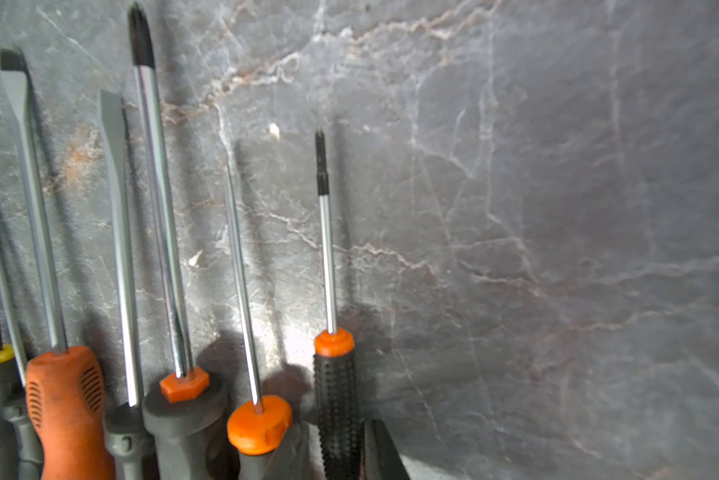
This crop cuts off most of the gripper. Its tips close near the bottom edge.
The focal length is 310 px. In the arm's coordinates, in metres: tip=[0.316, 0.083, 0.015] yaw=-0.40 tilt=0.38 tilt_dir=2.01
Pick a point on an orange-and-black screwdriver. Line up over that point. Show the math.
Orange-and-black screwdriver: at (333, 387)
Where the gripper would land: (349, 452)
Offset right in the image ≈ -0.004 m
Offset up in the image ≈ 0.022 m
Image right, in the arm's axes = (cos(yaw), sin(yaw)) = (cos(-0.40), sin(-0.40)) = (0.921, -0.389)
Image up, in the arm's axes = (-sin(yaw), cos(yaw)) = (0.389, 0.921)
Move = offset right · image right + offset up · image up = -0.004 · (0.921, -0.389) + 0.022 · (0.389, 0.921) = (0.005, 0.022) m
New position = tip + move = (0.316, 0.083) + (0.005, 0.022) = (0.321, 0.105) m
Distance to move = √(0.005² + 0.022²) = 0.023 m
Lined up already (within 0.02 m)? 0.023 ≥ 0.02, so no
